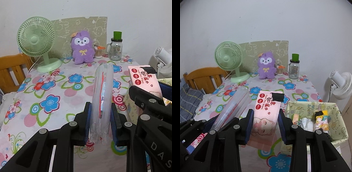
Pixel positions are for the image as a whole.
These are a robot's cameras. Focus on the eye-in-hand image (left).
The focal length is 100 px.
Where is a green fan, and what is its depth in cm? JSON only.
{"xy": [38, 42], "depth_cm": 39.0}
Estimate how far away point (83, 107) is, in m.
0.33
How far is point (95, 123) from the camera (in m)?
0.10
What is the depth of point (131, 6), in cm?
56.9
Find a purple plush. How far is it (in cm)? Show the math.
Pixel: (82, 48)
Endpoints: (71, 48), (93, 45)
Span in pixels = √((93 − 71)² + (48 − 45)²) = 22 px
True span ≈ 13.5 cm
Depth = focal length × true span ÷ span in pixels = 100 × 13.5 ÷ 22 = 61.4 cm
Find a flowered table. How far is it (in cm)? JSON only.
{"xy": [53, 92], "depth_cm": 38.9}
